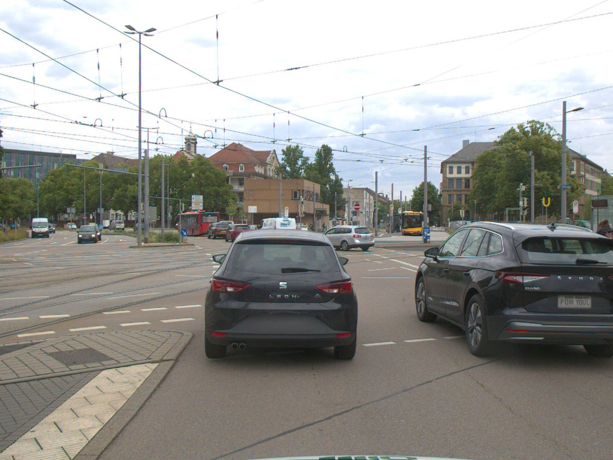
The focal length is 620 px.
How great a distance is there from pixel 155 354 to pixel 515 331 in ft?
13.1

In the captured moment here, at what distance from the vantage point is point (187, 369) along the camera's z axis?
6575 mm

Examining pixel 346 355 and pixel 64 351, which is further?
pixel 64 351

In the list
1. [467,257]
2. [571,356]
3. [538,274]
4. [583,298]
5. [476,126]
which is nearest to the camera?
[583,298]

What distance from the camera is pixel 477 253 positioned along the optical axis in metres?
8.40

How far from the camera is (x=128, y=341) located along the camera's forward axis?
7925mm

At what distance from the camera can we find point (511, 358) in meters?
7.07

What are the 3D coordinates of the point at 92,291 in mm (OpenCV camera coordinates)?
(-5057, 1383, 14940)

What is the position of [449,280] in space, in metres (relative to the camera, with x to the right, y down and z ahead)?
(2.00, 0.68, 8.58)

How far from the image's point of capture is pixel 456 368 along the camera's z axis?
687 cm

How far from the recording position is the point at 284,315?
6241 mm

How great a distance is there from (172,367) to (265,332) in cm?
111

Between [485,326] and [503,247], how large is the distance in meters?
0.94

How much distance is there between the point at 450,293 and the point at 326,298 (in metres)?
3.10

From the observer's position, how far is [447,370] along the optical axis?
22.1ft

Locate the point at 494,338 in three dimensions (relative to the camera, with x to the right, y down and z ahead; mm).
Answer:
(2137, 1181, 6969)

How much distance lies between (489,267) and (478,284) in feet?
1.00

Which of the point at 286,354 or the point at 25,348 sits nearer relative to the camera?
the point at 286,354

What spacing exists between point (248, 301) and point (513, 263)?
9.84ft

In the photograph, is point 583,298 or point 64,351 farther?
point 64,351

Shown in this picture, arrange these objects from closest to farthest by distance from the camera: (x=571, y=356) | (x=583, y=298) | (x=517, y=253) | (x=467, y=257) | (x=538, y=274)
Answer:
(x=583, y=298) → (x=538, y=274) → (x=517, y=253) → (x=571, y=356) → (x=467, y=257)

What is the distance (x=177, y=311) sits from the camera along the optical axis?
1117 cm

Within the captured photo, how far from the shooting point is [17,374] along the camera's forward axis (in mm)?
6240
